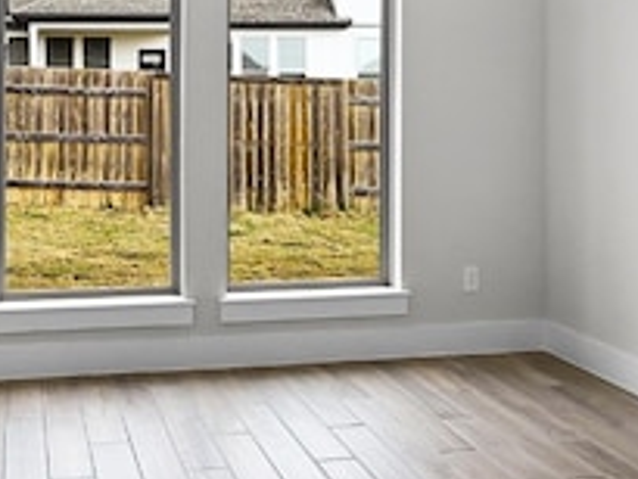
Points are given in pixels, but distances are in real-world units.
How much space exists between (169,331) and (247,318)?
0.34 metres

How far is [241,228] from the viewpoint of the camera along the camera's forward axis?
13.9 feet

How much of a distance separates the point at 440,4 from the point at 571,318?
1.49m

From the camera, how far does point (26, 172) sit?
3.94 meters

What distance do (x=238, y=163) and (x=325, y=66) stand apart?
599 millimetres

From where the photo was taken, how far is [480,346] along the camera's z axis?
4.51 meters

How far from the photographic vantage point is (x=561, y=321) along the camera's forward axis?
4.50 metres

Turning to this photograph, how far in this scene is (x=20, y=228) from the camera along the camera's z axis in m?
3.95

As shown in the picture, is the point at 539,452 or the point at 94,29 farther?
the point at 94,29

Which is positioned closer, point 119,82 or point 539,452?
point 539,452

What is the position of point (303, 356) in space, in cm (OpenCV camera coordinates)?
(-9, 49, 424)

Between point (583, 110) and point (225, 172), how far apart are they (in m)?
1.55

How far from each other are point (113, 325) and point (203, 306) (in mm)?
393

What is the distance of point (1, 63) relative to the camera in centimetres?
380

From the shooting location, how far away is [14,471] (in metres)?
2.93

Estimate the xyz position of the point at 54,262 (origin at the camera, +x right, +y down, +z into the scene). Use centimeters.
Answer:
(-115, 10, 403)

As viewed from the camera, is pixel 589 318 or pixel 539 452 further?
pixel 589 318

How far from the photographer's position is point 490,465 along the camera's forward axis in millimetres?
3212

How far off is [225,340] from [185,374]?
0.24 metres

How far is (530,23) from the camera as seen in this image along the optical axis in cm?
441

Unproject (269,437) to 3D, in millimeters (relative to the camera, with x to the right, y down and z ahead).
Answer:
(-186, 662, 3342)
